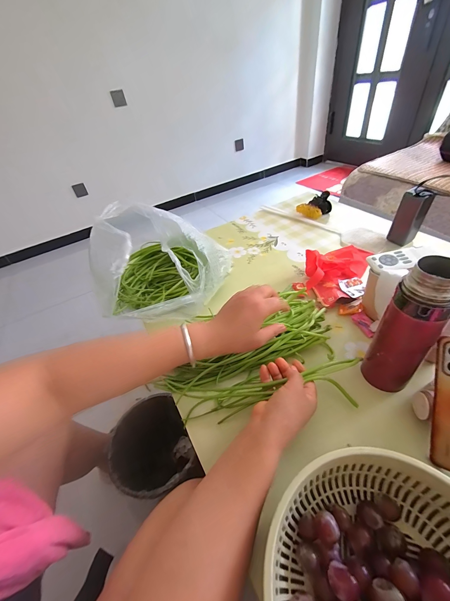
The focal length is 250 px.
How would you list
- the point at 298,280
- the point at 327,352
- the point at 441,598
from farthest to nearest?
the point at 298,280, the point at 327,352, the point at 441,598

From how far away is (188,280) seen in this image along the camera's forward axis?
52.8 centimetres

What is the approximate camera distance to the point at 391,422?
37.0cm

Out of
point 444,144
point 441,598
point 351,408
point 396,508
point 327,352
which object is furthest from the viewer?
point 444,144

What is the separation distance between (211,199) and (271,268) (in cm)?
206.2

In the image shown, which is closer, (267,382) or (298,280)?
(267,382)

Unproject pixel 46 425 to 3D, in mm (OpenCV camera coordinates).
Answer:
(-203, 142, 286)

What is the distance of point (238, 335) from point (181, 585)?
25.3cm

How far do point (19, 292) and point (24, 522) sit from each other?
7.109 ft

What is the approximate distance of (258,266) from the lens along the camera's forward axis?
2.228 ft

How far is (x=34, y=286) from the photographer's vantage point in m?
2.042

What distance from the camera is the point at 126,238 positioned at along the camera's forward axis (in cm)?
46.3

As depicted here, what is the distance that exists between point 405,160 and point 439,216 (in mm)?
582

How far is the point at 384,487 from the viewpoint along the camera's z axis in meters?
0.299

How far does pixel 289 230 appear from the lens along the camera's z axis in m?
0.810

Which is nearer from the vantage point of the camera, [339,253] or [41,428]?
[41,428]

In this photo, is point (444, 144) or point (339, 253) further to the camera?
point (444, 144)

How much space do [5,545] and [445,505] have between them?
54.9 cm

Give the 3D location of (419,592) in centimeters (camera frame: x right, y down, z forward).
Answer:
(17.6, 26.3, 22.8)

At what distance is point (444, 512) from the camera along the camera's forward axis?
266 millimetres

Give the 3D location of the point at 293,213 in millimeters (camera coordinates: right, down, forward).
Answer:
(237, -298, 867)

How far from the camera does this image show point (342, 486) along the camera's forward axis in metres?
0.310

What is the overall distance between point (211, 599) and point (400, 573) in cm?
17.7
